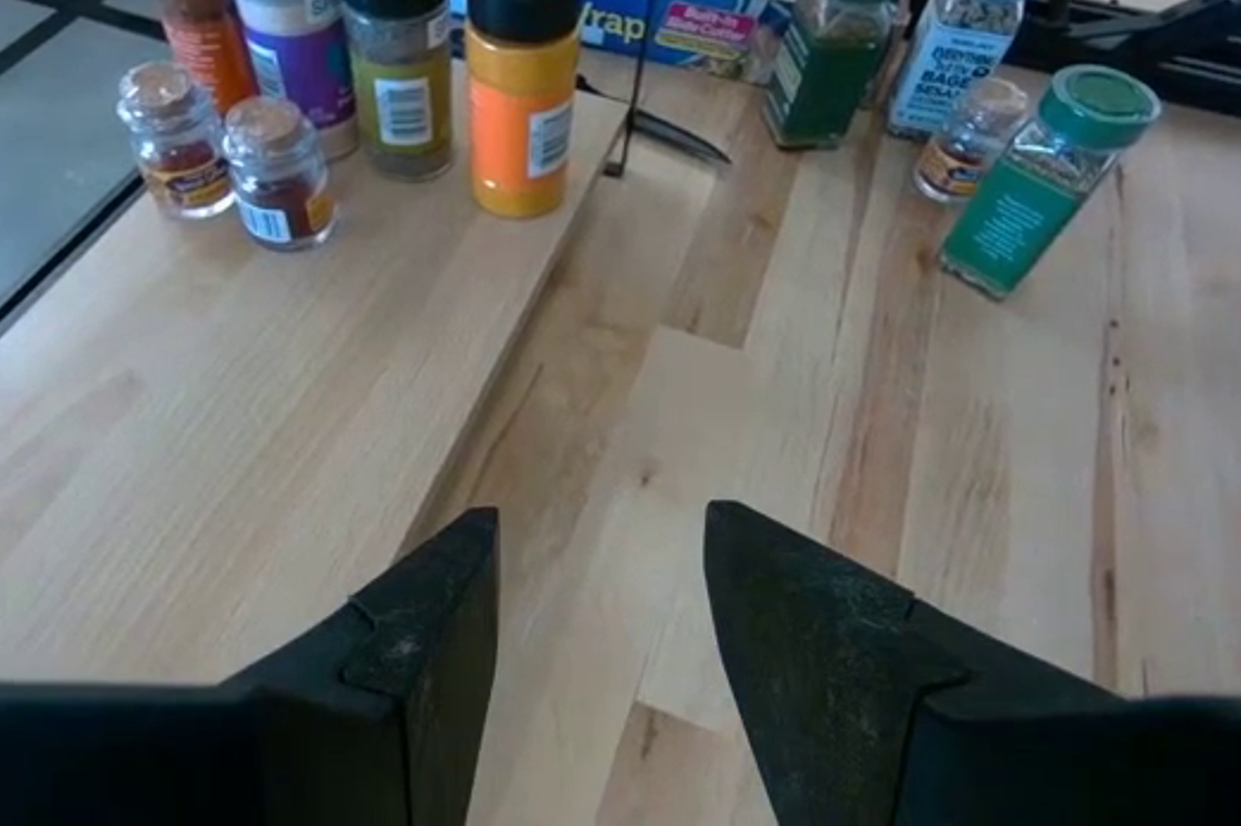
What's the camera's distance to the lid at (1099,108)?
330 millimeters
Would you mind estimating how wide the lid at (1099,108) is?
41 millimeters
